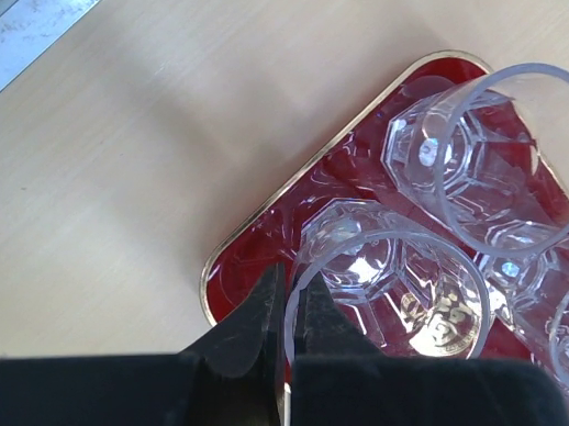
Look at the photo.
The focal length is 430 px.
- From this vantage point, how far off is the point at (186, 268)? (in inches) Number only.
= 8.0
- Between the point at (19, 343) and the point at (238, 18), how far is it? (in inches) Number only.
= 6.8
- What's the 3D distance the point at (186, 268) to the point at (80, 89)? (in inches) Number only.
= 3.4
